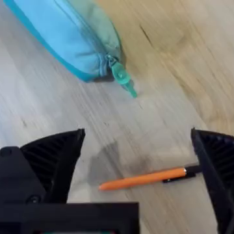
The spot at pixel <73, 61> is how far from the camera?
30.3 cm
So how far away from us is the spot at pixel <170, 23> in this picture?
33.3 cm
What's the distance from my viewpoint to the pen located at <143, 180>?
30.6 cm
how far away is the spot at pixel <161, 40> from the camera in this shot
33.2 cm
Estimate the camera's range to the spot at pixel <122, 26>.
34.0 cm
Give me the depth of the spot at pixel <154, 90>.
32.5 cm
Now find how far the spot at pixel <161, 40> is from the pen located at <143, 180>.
19.4 cm
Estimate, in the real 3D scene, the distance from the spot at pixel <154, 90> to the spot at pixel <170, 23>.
10.1 cm
